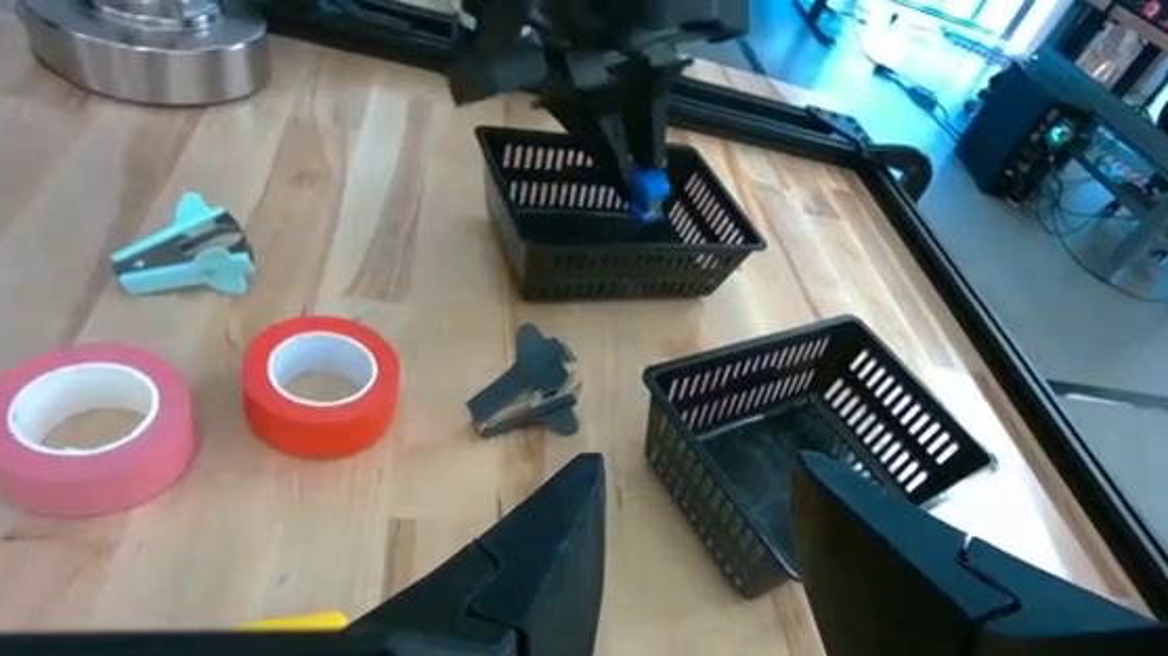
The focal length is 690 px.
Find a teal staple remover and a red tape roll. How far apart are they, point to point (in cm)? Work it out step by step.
Teal staple remover: pixel (187, 254), depth ≈ 31.3 cm
Red tape roll: pixel (305, 344), depth ≈ 29.5 cm
Difference in the image plane ≈ 7.7 cm
Depth difference = 31.3 − 29.5 = 1.8 cm
Distance = √(difference in the image plane² + depth difference²) = √(7.7² + 1.8²) = 7.9 cm
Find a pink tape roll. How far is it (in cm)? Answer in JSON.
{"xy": [53, 480], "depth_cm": 22.3}
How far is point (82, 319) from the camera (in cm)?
29.1
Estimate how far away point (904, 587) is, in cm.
7.6
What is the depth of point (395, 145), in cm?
45.5
